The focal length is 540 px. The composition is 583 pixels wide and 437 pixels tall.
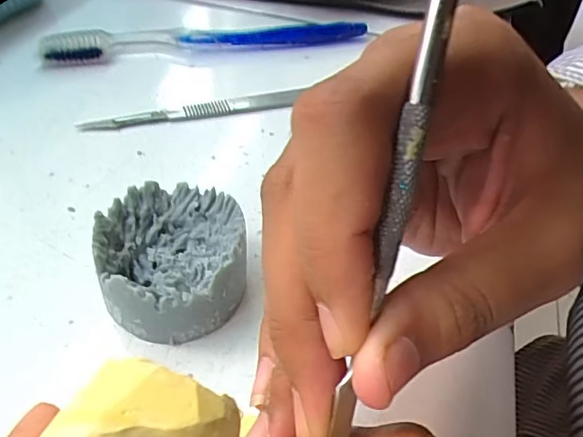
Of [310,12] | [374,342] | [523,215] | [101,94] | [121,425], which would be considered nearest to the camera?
[121,425]

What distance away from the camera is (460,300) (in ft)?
0.336

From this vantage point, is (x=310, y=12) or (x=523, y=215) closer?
(x=523, y=215)

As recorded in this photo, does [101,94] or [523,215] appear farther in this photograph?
[101,94]

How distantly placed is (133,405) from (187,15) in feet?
1.174

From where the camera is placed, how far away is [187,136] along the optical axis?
261mm

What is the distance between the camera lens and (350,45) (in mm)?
336

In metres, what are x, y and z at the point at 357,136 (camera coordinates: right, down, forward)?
(0.011, -0.013, 0.088)

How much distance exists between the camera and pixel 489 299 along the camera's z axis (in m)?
0.105

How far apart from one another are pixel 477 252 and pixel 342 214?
3.7cm

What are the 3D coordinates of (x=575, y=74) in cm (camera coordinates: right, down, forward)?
(12.3, -6.3, 23.4)

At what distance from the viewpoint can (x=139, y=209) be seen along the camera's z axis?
0.636ft

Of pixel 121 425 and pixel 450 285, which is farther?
pixel 450 285

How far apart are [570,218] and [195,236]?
0.126 meters

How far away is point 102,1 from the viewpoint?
38.5cm

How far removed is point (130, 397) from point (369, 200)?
0.047 metres

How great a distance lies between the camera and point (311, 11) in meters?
0.367

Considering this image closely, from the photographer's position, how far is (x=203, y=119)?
0.270 meters

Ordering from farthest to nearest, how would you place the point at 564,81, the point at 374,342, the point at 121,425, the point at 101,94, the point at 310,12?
the point at 310,12 → the point at 101,94 → the point at 564,81 → the point at 374,342 → the point at 121,425

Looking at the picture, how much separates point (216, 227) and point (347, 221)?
0.111 meters

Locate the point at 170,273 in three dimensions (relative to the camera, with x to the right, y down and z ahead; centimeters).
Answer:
(-4.2, 1.9, 18.8)

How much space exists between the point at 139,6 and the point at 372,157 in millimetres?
348

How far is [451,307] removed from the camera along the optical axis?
0.101m
